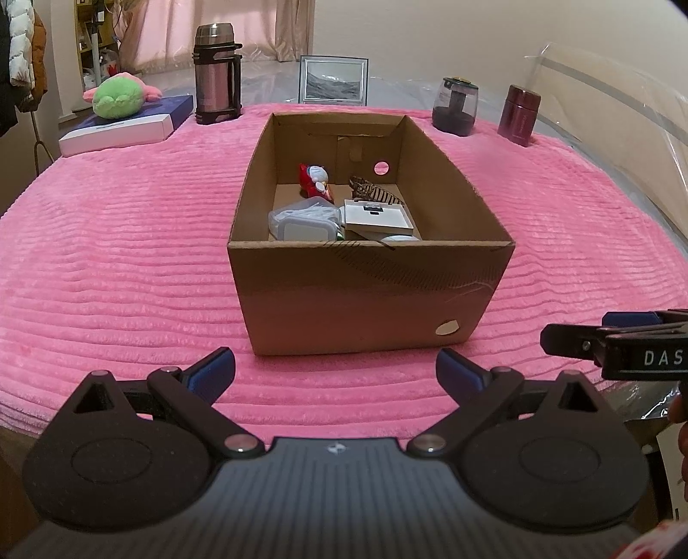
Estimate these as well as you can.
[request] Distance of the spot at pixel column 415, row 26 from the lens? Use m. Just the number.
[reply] 1.168
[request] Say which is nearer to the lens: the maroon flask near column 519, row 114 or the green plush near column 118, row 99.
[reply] green plush
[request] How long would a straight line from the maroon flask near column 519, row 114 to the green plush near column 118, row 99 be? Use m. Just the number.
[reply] 1.138
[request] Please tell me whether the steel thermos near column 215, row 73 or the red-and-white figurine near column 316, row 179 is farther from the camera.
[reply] steel thermos
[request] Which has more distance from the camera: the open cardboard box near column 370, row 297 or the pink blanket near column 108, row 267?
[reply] pink blanket
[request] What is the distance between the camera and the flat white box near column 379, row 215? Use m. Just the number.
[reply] 0.437
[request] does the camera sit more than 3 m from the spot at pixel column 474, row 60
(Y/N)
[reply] N
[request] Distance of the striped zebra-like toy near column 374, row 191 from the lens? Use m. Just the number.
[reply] 0.491
